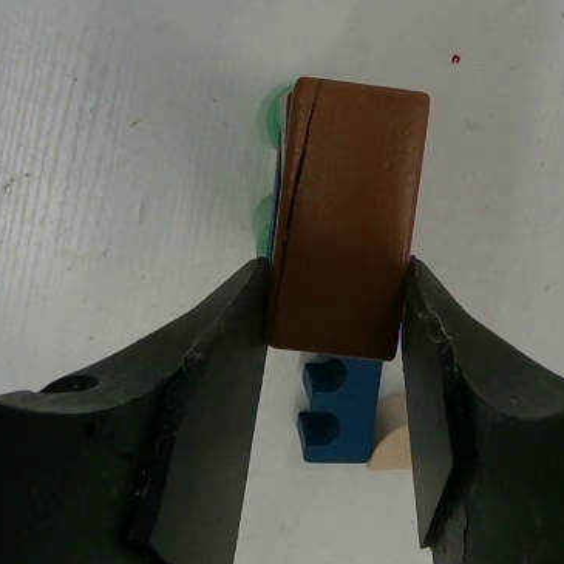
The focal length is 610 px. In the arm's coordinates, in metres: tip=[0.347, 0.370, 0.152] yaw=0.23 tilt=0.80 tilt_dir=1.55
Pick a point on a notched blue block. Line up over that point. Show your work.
Notched blue block: at (339, 410)
Where the gripper would land: (336, 272)
Offset right in the picture ≈ 0.022 m
Offset up in the picture ≈ -0.085 m
Picture right, in the arm's axes = (cos(yaw), sin(yaw)) = (cos(0.23), sin(0.23)) = (0.974, 0.228)
Picture up, in the arm's axes = (-sin(yaw), cos(yaw)) = (-0.228, 0.974)
Move = offset right · picture right + offset up · picture up = 0.022 · (0.974, 0.228) + (-0.085) · (-0.228, 0.974) = (0.041, -0.078) m
Target = tip + move = (0.347, 0.370) + (0.041, -0.078) = (0.388, 0.292) m
Distance to move = √(0.041² + (-0.078)²) = 0.088 m
Lined up before the move (within 0.02 m)? 0.088 ≥ 0.02, so no
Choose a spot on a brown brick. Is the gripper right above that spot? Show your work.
Brown brick: at (349, 204)
Where the gripper would land: (336, 272)
Offset right in the picture ≈ -0.001 m
Offset up in the picture ≈ 0.020 m
Picture right, in the arm's axes = (cos(yaw), sin(yaw)) = (cos(0.23), sin(0.23)) = (0.974, 0.228)
Picture up, in the arm's axes = (-sin(yaw), cos(yaw)) = (-0.228, 0.974)
Move = offset right · picture right + offset up · picture up = -0.001 · (0.974, 0.228) + 0.020 · (-0.228, 0.974) = (-0.006, 0.019) m
Target = tip + move = (0.347, 0.370) + (-0.006, 0.019) = (0.341, 0.389) m
Distance to move = √((-0.006)² + 0.019²) = 0.01992 m
Lined up (within 0.02 m)? 0.01992 < 0.02, so yes
